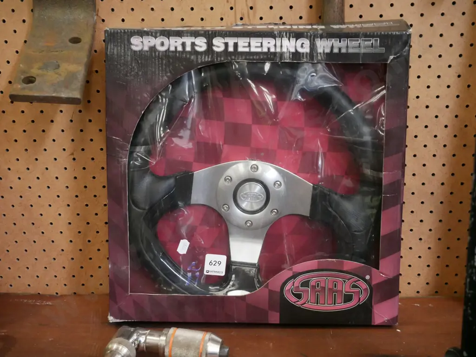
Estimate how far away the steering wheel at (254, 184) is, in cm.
73.3
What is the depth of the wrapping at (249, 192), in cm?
73.3
